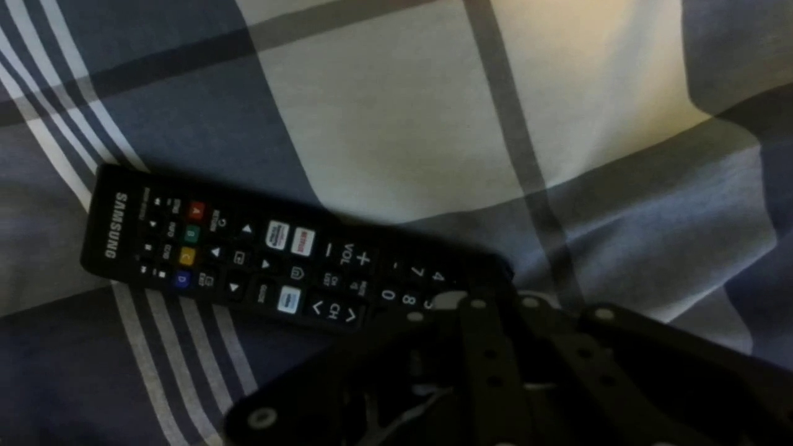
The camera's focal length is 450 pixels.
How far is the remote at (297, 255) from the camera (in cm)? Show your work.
Actual size ~ 4.5 cm
Edge pixels: (283, 318), (309, 206)
Size in the image = sqrt((309 - 283)**2 + (318 - 206)**2) = 115 px
Depth = focal length * actual size / size in the image = 450 * 4.5 / 115 = 17.6 cm
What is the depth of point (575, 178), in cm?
17.0
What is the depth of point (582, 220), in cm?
16.9
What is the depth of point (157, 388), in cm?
17.8
